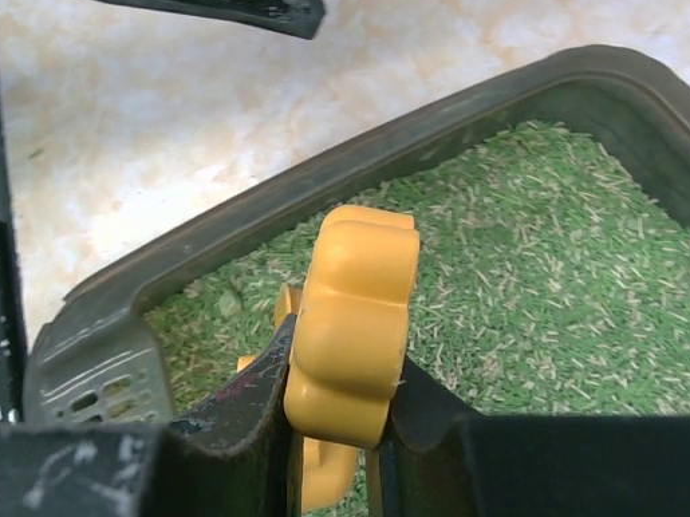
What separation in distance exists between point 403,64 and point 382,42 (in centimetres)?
2.3

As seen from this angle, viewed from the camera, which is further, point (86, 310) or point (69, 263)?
point (69, 263)

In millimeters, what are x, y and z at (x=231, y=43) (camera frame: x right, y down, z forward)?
(-79, -149, 362)

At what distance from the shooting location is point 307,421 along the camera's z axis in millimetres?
84

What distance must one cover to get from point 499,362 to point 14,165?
336 millimetres

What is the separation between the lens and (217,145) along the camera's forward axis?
346 mm

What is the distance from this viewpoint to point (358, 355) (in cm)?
7.8

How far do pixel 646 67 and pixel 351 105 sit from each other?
0.18 meters

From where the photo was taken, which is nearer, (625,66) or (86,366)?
(625,66)

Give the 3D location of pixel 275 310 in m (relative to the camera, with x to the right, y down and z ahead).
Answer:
(-0.039, 0.029, 0.297)

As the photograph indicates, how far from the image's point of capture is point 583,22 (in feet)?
1.13

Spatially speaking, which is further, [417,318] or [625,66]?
[417,318]

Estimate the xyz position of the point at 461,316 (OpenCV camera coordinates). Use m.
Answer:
(0.063, 0.032, 0.285)

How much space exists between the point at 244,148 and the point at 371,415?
0.29 m

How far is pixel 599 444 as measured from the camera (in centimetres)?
3.4

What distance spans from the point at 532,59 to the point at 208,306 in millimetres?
259

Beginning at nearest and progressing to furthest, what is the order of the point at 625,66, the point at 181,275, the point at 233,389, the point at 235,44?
the point at 233,389, the point at 625,66, the point at 181,275, the point at 235,44

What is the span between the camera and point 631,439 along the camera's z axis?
33 mm

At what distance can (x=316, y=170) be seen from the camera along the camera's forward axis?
243 millimetres

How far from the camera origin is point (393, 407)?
0.292 feet

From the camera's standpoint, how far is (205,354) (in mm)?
293

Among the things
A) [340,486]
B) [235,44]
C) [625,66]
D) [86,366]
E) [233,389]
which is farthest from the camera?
[235,44]

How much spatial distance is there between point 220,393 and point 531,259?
0.785 ft
